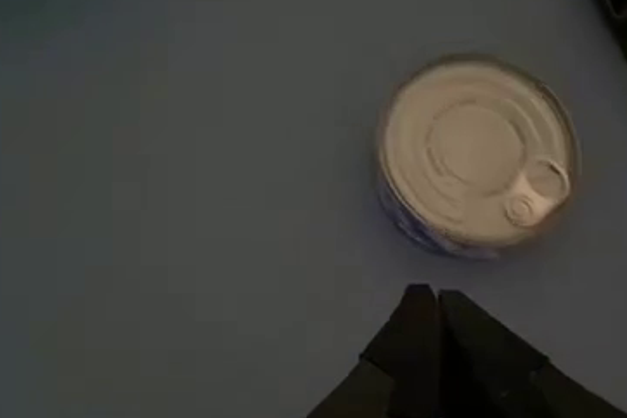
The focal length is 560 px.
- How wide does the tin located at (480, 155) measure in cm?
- The breadth of the tin located at (480, 155) is about 8.2 centimetres.
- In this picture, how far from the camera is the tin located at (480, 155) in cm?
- The camera is separated from the tin located at (480, 155) by 23.3 centimetres.
